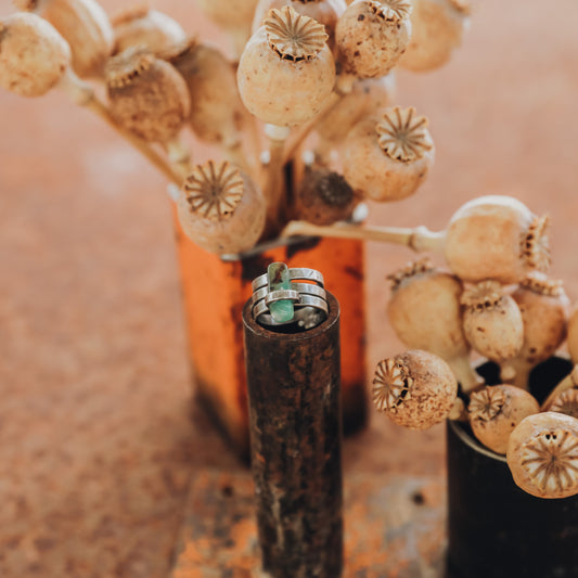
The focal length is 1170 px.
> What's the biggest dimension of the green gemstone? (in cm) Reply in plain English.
About 1.6 centimetres, I think.
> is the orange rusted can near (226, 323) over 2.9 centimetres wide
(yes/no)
Yes.
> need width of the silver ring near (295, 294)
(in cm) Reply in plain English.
My estimate is 2.0 centimetres.
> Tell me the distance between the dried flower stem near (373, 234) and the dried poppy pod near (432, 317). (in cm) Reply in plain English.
I'd say 3.9 centimetres.
